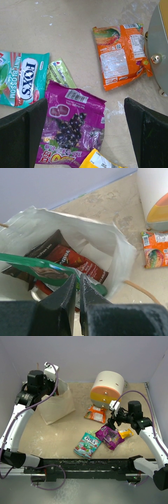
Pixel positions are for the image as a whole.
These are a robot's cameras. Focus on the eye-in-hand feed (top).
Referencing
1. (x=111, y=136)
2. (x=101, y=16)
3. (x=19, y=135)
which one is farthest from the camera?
(x=101, y=16)

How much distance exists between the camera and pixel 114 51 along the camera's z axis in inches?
12.87

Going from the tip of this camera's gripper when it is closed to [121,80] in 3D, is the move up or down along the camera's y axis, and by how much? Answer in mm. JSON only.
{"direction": "up", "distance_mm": 27}

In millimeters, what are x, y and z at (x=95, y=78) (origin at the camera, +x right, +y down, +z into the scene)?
(29, -13, 344)

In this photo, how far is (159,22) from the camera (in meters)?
0.280

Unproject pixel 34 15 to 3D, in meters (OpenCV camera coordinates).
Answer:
(-0.129, -0.178, 0.361)

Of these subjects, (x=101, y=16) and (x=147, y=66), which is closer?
(x=147, y=66)

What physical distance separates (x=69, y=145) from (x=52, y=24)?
0.295 m

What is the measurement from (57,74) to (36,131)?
0.738 feet

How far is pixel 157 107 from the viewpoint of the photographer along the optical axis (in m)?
0.342

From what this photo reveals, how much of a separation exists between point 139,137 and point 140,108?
0.074 ft

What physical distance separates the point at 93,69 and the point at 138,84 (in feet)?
0.402

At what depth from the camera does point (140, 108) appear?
4.18 inches

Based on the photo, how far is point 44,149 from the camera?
25.3 centimetres

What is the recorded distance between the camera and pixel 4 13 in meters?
0.358

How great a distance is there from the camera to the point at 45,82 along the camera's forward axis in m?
0.320

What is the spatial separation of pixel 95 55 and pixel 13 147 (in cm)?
30.2

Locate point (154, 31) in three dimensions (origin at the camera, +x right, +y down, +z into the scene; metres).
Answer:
(0.156, -0.116, 0.300)

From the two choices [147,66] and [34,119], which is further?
[147,66]

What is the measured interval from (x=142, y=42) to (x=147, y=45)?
0.028 meters

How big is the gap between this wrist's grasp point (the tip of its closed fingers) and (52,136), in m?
0.148

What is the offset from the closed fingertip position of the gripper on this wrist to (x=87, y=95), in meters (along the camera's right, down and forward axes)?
(0.007, 0.006, 0.133)

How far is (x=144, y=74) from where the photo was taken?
35.2 cm

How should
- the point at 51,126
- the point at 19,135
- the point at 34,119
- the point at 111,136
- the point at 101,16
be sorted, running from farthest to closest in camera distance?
the point at 101,16, the point at 111,136, the point at 51,126, the point at 34,119, the point at 19,135

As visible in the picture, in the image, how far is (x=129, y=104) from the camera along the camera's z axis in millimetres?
131

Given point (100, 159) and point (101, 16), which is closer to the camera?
point (100, 159)

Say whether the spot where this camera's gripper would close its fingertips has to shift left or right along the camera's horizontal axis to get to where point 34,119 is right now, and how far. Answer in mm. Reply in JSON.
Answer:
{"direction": "left", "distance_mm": 43}
